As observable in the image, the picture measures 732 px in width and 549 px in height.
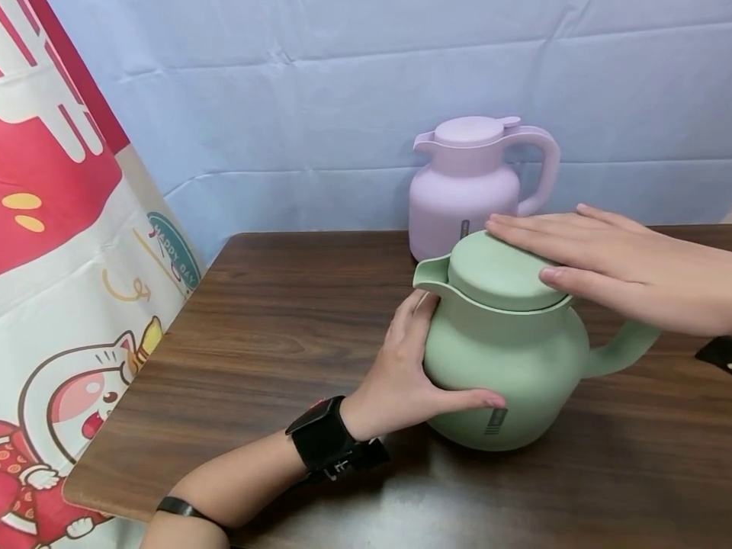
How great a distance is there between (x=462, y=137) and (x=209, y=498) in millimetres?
546

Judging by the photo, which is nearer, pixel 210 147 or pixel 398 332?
pixel 398 332

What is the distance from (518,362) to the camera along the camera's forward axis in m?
0.314

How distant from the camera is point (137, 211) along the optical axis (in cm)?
56.7

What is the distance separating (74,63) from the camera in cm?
45.9

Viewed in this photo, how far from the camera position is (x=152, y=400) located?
516mm

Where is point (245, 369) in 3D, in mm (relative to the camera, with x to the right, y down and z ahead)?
(-184, 162, 540)

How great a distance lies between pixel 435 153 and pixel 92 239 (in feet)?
1.613

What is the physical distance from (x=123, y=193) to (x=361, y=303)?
43.0 cm

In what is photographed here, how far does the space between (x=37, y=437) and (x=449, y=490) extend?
53.0cm

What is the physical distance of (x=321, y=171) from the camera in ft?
2.237

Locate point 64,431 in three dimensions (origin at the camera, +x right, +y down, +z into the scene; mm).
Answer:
(-422, 244, 467)

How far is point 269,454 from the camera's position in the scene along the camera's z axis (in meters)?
0.334

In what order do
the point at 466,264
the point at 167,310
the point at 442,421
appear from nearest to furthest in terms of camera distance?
the point at 466,264
the point at 442,421
the point at 167,310

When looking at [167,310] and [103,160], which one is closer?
[103,160]

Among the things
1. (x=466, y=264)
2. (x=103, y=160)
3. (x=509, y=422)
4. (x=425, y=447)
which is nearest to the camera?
(x=466, y=264)

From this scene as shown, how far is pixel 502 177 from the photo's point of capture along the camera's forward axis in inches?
20.80

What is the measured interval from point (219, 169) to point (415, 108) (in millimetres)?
396

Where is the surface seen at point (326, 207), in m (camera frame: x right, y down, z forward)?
(-0.082, -0.154, 0.750)

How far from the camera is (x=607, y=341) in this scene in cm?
36.6

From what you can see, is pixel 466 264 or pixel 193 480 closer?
pixel 466 264

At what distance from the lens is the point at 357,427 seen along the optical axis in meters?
0.323

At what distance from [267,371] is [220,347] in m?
0.107
